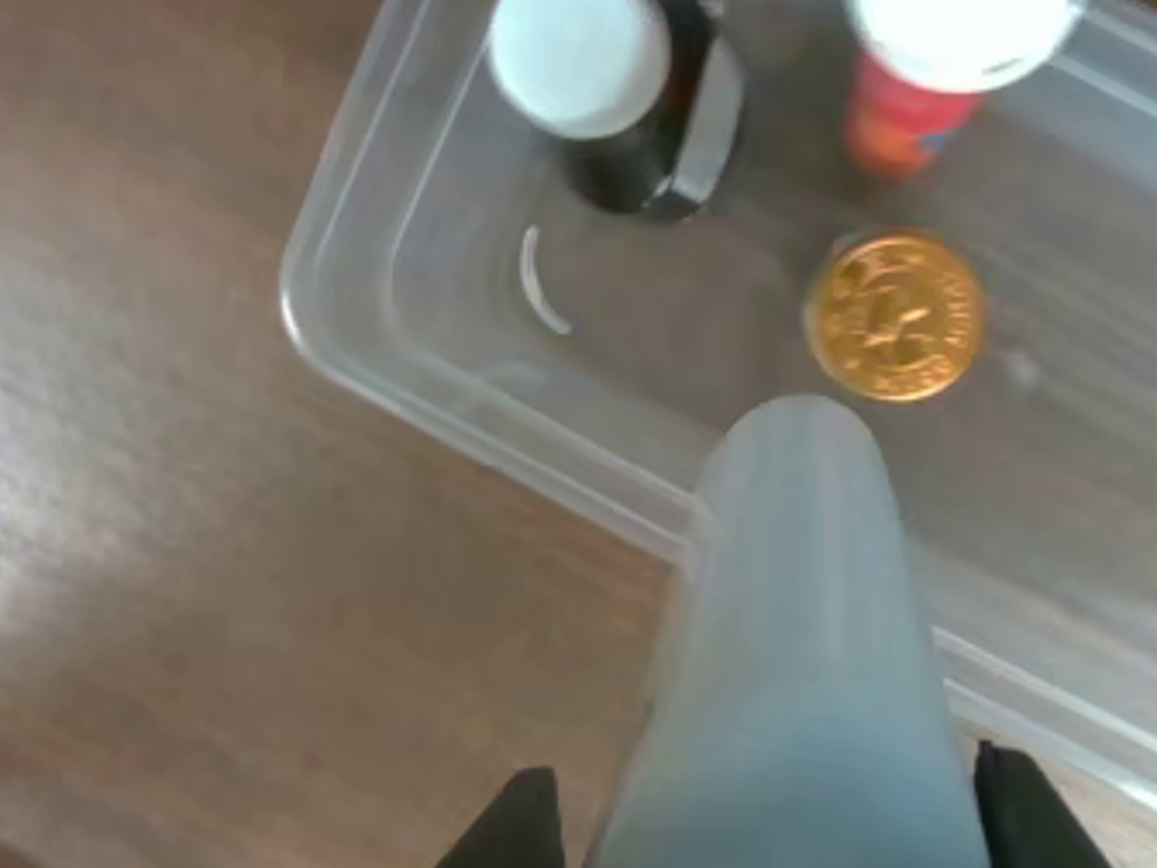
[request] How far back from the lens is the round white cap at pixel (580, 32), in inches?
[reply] About 7.8 inches from the camera.
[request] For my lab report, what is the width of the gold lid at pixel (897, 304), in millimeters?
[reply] Maybe 40 millimeters.
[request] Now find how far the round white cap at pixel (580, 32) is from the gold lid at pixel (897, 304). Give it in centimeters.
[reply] Looks like 9.8 centimeters.
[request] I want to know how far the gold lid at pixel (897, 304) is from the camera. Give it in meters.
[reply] The gold lid at pixel (897, 304) sits about 0.257 meters away.
